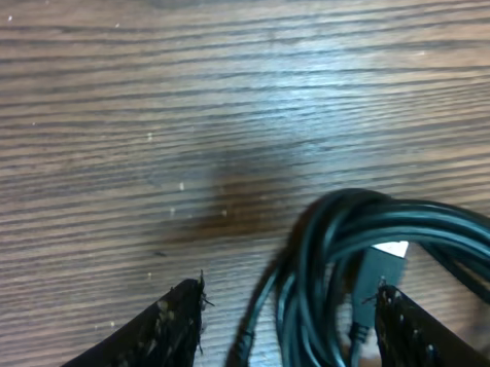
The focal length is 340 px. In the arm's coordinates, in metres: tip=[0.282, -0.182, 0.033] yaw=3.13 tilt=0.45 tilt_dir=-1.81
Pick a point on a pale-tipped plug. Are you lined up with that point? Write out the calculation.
Pale-tipped plug: pixel (387, 250)
Where the gripper would land: (280, 263)
Error right in the image ≈ 0.040 m
Error up in the image ≈ 0.007 m
Image right, in the arm's axes = (cos(yaw), sin(yaw)) = (cos(3.13), sin(3.13)) = (-1.000, 0.012)
Image up, in the arm's axes = (-sin(yaw), cos(yaw)) = (-0.012, -1.000)
Move = error right × image right + error up × image up = 0.040 × (-1.000, 0.012) + 0.007 × (-0.012, -1.000) = (-0.040, -0.007) m
Target = tip + move = (0.282, -0.182) + (-0.040, -0.007) = (0.242, -0.189) m
Length of the move = √((-0.040)² + (-0.007)²) = 0.041 m
Lined up (within 0.02 m)? 0.041 ≥ 0.02, so no
